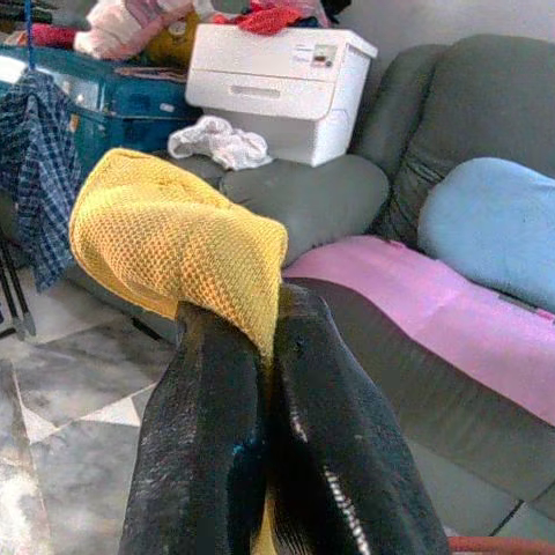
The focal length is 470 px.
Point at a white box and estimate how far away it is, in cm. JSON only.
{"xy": [280, 75], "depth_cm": 101.2}
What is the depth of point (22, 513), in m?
0.860
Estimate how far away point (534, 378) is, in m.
0.763
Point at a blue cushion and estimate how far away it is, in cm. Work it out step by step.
Location: (504, 230)
Edges: (494, 288), (540, 175)
Apparent size = sqrt((540 - 494)**2 + (288 - 175)**2) = 122 px
Physical size ~ 25.9 cm
Depth = focal length * physical size / apparent size = 470 * 25.9 / 122 = 99.8 cm
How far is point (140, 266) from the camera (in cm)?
8.6
